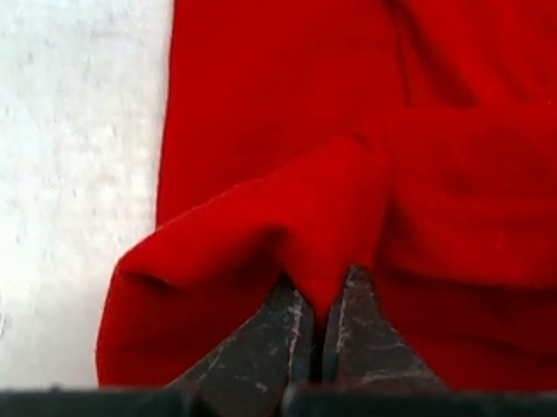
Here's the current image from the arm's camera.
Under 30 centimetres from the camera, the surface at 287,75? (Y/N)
Y
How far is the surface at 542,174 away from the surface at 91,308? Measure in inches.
approx. 5.4 inches
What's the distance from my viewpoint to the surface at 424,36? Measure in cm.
approx. 21.6 centimetres
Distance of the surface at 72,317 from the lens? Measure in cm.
approx. 20.7 centimetres
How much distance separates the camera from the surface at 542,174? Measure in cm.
approx. 15.8 centimetres
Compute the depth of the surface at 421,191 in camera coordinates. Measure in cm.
approx. 16.3 centimetres
